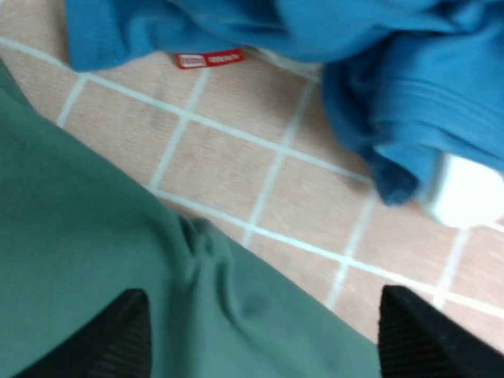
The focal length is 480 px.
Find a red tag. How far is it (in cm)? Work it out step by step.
Pixel: (209, 57)
Edges: (175, 62), (244, 56)
Span in pixels = √((244 − 175)² + (62 − 56)²) = 69 px
Physical span ≈ 2.9 cm
Distance = focal length × physical span ÷ span in pixels = 480 × 2.9 ÷ 69 = 20.2 cm
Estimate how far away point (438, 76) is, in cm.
14.9
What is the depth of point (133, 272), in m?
0.192
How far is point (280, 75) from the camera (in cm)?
21.1
